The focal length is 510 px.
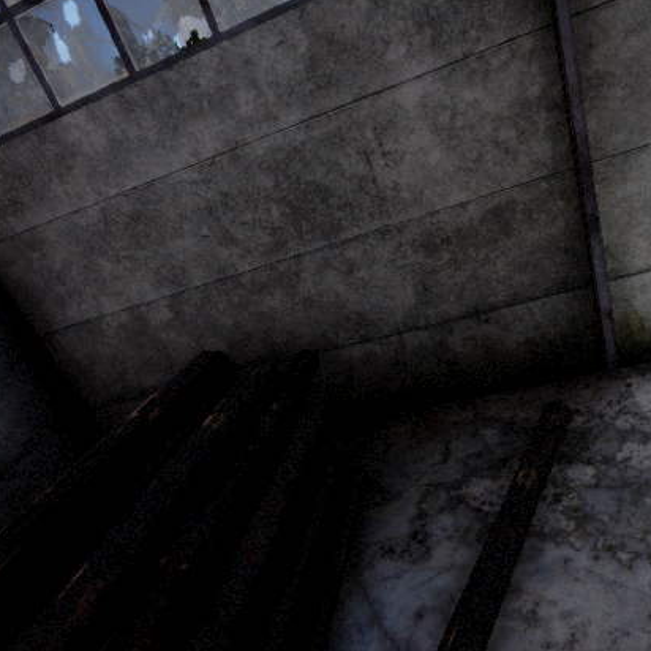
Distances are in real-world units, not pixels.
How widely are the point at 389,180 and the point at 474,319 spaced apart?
1.95 meters

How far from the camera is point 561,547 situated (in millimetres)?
3862

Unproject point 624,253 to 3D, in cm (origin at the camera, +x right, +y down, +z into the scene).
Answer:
(341, -81, 549)

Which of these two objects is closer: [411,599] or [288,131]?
[411,599]

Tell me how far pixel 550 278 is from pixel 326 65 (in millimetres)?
3381

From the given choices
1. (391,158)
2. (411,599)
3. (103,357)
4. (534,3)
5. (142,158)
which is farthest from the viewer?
(103,357)

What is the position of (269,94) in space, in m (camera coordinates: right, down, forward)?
(-0.55, -2.46, 5.95)

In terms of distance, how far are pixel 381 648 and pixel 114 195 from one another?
6.02 m

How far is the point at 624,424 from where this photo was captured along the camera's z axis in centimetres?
497

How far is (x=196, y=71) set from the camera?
6084 millimetres

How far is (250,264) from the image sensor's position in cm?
678

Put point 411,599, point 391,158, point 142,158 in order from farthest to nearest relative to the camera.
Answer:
point 142,158 > point 391,158 > point 411,599

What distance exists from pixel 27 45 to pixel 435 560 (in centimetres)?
709

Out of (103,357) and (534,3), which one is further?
(103,357)

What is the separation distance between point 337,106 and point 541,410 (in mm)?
4151

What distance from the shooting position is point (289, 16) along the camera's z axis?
5.63 meters

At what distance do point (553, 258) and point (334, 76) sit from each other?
311 centimetres

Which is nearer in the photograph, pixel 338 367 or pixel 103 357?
pixel 338 367

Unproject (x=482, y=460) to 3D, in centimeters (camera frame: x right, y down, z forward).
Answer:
(177, 151, 534)

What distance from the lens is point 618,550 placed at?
3.61 metres

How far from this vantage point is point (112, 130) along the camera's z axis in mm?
6594

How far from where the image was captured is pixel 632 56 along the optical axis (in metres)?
4.89

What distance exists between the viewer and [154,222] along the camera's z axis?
6.91 metres
